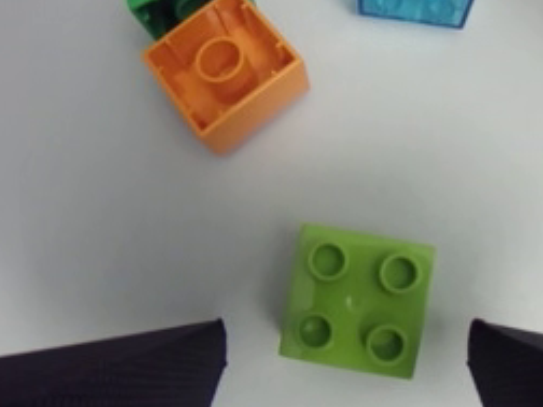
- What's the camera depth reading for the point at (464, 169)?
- That's 12.6 centimetres.
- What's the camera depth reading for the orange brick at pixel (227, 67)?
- That's 13.1 centimetres.
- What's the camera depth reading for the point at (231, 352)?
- That's 13.0 centimetres.
